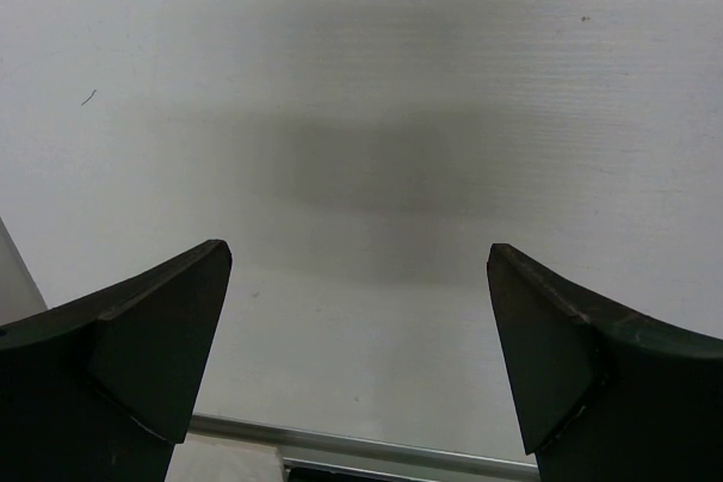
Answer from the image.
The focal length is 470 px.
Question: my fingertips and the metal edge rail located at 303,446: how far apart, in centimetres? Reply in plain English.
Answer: The metal edge rail located at 303,446 is located 27.6 cm from the end effector's fingertips.

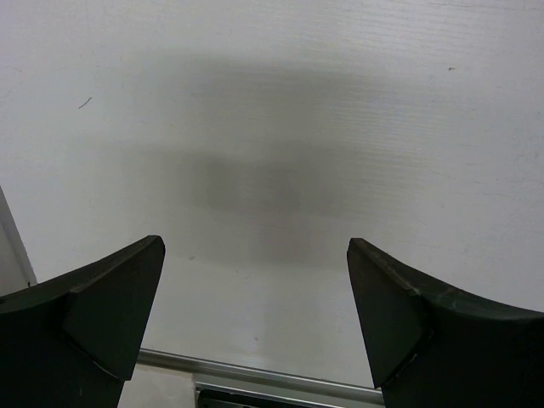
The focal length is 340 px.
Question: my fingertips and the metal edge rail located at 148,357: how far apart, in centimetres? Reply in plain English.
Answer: The metal edge rail located at 148,357 is located 27.5 cm from the end effector's fingertips.

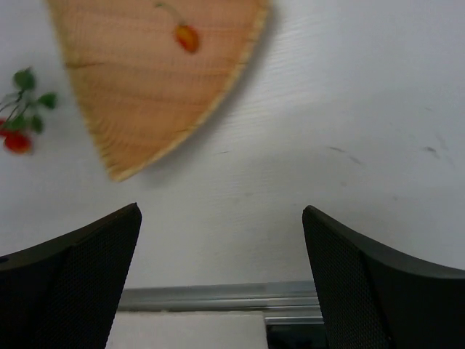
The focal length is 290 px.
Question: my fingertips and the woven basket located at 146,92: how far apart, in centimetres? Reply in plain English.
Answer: The woven basket located at 146,92 is located 18.9 cm from the end effector's fingertips.

